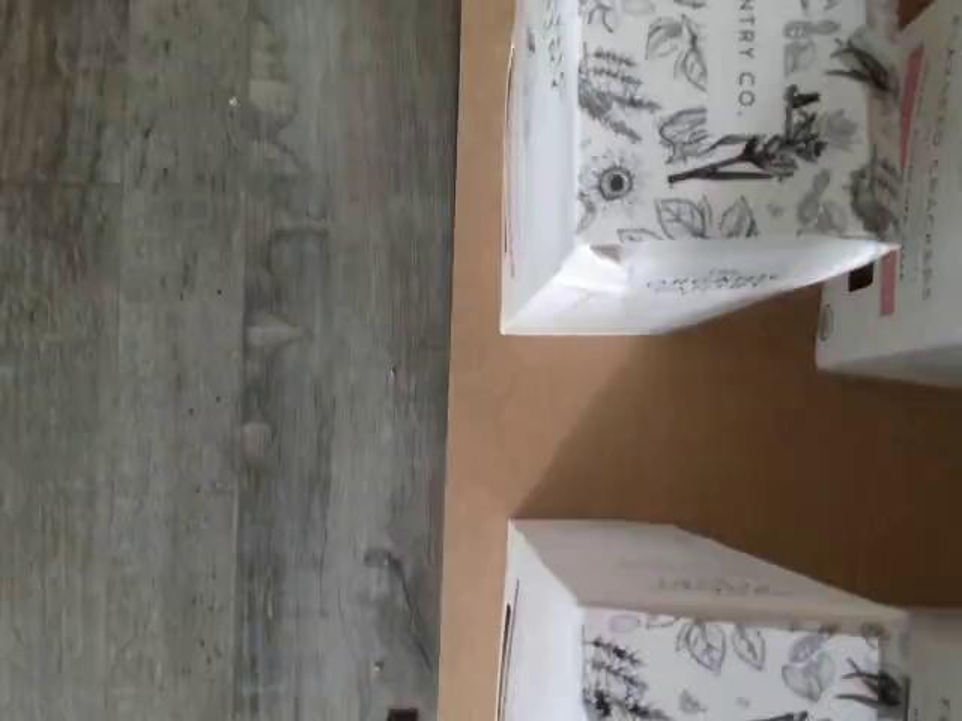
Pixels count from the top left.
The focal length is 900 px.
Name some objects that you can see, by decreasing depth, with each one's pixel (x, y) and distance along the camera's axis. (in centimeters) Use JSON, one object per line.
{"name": "white floral box", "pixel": [671, 164], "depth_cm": 17.2}
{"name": "white floral box", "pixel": [614, 621], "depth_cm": 16.8}

